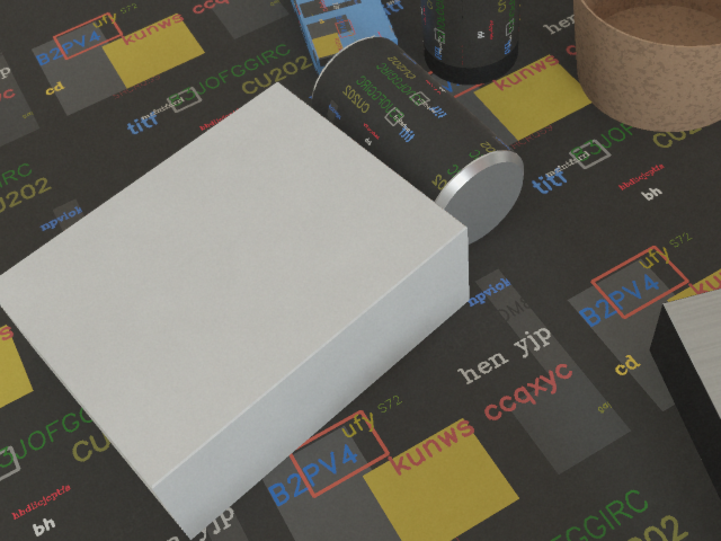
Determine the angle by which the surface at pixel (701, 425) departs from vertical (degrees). 0°
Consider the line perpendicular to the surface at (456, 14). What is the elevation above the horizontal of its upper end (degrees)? 0°
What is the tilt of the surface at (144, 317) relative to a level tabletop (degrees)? 0°
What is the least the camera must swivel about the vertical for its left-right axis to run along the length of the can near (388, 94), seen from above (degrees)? 56°
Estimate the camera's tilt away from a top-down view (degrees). 35°
